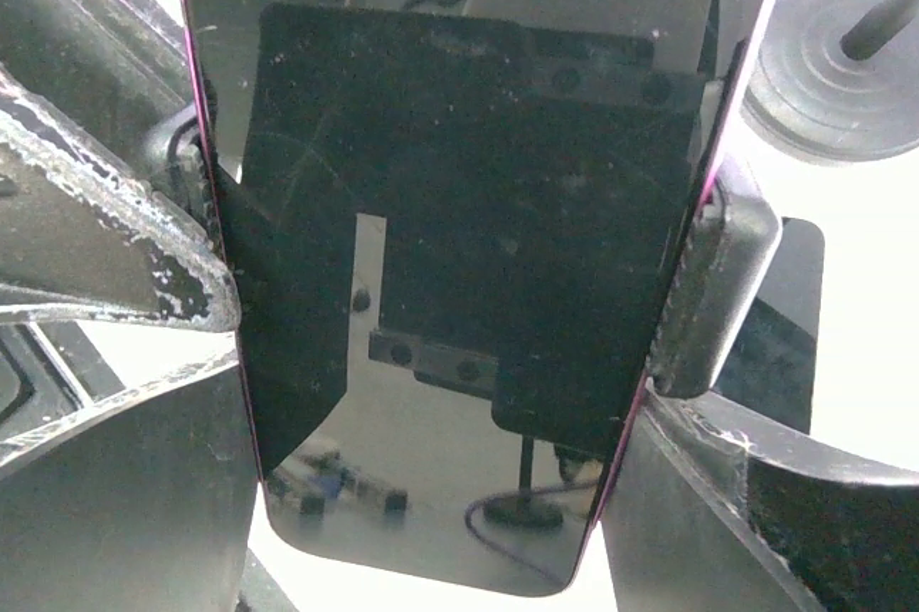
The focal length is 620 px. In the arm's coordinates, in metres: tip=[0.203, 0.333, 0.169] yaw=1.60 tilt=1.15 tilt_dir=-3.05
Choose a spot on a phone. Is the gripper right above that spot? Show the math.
Phone: at (467, 88)
Spot straight below the gripper: (428, 343)
Error right in the image ≈ 0.018 m
Error up in the image ≈ 0.021 m
Image right, in the arm's axes = (cos(yaw), sin(yaw)) = (cos(1.60), sin(1.60)) = (-0.029, 1.000)
Image up, in the arm's axes = (-sin(yaw), cos(yaw)) = (-1.000, -0.029)
Move = error right × image right + error up × image up = 0.018 × (-0.029, 1.000) + 0.021 × (-1.000, -0.029) = (-0.022, 0.017) m
Goal = tip + move = (0.203, 0.333) + (-0.022, 0.017) = (0.181, 0.350) m
Distance to move = √((-0.022)² + 0.017²) = 0.028 m
Lined up (within 0.02 m)? 0.028 ≥ 0.02, so no
